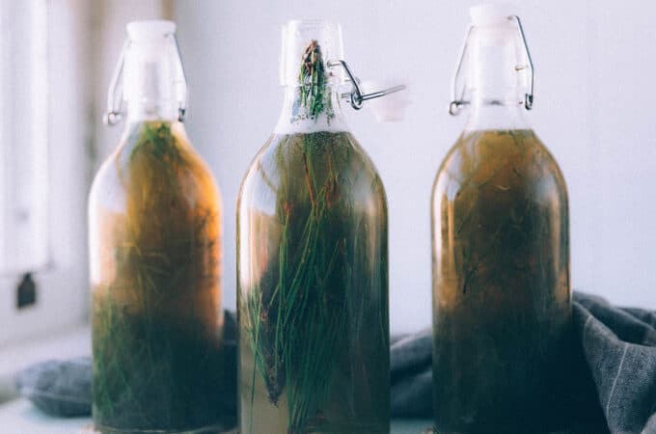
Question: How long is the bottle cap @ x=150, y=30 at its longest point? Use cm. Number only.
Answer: 3

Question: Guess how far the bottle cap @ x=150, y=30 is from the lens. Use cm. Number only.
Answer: 72

